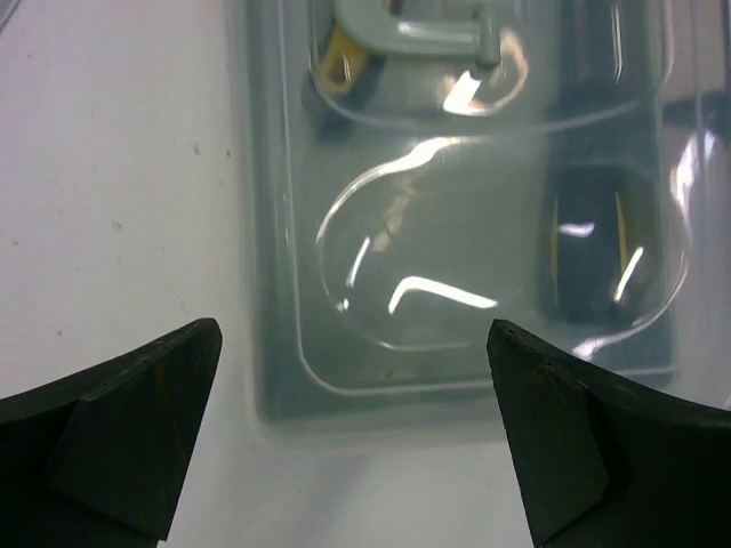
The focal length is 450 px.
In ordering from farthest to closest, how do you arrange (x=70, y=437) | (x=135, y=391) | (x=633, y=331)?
(x=633, y=331) > (x=135, y=391) > (x=70, y=437)

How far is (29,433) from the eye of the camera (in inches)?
2.70

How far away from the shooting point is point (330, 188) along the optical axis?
34.4cm

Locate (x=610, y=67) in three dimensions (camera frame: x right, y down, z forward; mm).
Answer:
(186, -159, 338)

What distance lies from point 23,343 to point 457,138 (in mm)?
374

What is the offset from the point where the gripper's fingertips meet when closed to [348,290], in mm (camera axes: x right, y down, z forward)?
(-7, -7, 202)

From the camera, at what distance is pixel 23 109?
35.9cm

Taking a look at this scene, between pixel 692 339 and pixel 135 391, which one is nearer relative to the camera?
pixel 135 391

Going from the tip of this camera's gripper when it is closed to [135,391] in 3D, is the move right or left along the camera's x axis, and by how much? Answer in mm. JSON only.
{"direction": "left", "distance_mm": 45}

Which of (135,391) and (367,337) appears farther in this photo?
(367,337)

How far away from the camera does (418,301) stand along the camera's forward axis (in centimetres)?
34.5

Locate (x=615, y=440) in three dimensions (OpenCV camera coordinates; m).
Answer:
(0.041, 0.026, 0.073)

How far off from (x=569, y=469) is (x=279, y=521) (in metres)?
0.334

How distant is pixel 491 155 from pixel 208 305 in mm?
251

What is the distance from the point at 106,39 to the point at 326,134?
199 millimetres

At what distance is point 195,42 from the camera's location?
14.36 inches

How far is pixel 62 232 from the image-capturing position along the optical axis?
35.7 centimetres

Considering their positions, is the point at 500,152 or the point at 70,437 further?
the point at 500,152

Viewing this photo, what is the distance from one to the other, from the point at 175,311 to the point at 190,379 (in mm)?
254

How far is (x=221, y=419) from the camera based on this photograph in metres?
0.362

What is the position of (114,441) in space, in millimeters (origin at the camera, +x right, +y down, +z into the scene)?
(-51, 33, 91)

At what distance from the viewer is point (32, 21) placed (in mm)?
363

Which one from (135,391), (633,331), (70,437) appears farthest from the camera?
(633,331)

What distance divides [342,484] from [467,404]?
0.121m

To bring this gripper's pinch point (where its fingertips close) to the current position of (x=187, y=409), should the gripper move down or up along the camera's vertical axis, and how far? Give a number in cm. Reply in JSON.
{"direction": "down", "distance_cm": 2.1}

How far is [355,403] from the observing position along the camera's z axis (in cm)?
36.4

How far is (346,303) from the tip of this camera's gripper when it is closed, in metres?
0.203
